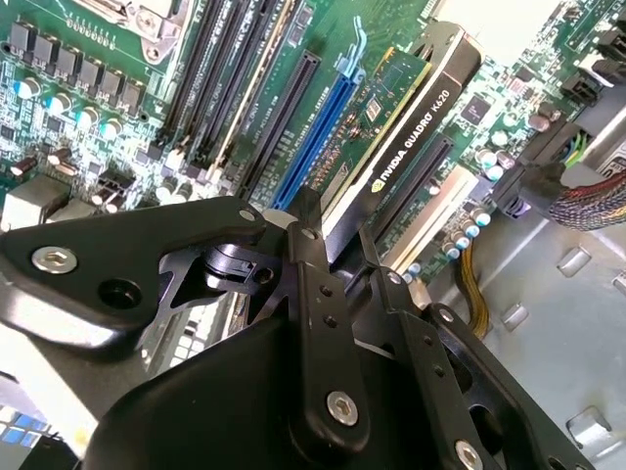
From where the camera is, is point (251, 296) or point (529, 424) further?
point (251, 296)

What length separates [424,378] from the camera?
79 millimetres

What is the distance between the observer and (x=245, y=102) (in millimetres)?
194

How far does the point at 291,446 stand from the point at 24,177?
0.733 ft

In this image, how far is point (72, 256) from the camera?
6.7 cm

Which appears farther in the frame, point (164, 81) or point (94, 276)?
point (164, 81)

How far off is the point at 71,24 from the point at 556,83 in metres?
0.235

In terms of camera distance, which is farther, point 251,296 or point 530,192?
point 530,192

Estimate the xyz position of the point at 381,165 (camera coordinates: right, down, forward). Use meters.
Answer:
(0.022, -0.022, 0.122)

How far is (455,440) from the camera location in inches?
2.61

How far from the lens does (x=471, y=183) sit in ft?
0.667

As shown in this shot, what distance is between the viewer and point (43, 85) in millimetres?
190

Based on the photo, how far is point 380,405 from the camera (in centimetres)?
7.6

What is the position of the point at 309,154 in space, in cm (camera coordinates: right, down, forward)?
(-0.1, -4.2, 20.5)

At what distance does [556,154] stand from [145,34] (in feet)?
0.660

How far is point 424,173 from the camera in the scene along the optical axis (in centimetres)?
20.6

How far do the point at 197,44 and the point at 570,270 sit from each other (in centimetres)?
20.3

